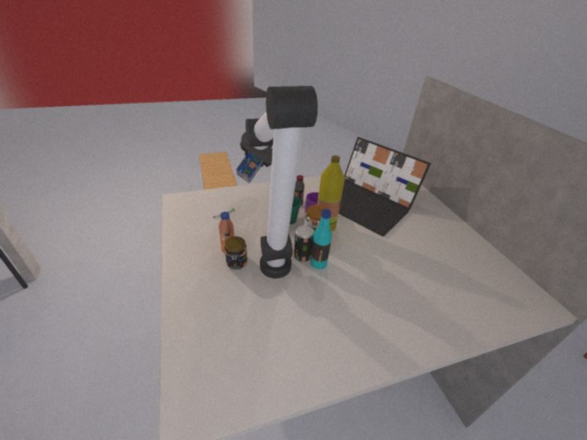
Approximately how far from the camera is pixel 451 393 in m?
1.605

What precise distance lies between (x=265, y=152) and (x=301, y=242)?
0.335 meters

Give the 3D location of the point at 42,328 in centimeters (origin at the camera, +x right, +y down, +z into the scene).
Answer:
(-148.1, 64.2, 183.3)

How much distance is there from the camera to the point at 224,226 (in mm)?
1054

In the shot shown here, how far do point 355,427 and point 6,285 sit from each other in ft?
7.668

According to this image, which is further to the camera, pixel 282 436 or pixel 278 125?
pixel 282 436

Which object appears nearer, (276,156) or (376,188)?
(276,156)

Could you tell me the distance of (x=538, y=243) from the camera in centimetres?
106.9

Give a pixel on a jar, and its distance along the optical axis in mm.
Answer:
(235, 253), 1018 mm

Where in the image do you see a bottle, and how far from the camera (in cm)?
(321,242), 101.2 cm

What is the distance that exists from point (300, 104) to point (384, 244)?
0.761m

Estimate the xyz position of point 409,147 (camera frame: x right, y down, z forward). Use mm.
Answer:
(608, -380, 1636)

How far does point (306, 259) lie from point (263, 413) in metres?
0.505

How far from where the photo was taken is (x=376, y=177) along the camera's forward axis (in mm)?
1451

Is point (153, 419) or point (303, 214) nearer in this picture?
point (303, 214)

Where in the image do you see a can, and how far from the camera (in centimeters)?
(303,243), 105.6 centimeters

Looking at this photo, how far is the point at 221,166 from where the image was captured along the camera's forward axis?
249.9 cm

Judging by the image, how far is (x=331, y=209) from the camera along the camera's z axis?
118.0cm

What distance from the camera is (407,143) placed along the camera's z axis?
1.642m

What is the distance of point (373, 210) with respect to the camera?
1.369 meters
